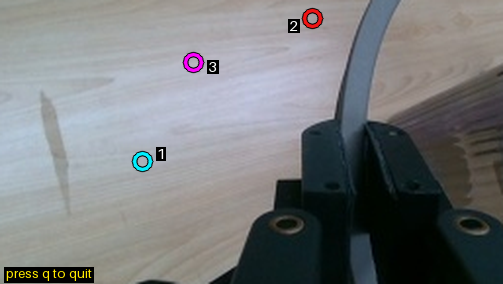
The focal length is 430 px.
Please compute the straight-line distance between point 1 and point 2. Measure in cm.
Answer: 24.1 centimeters
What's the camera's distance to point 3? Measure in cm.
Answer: 40.2 centimeters
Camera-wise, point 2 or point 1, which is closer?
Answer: point 1
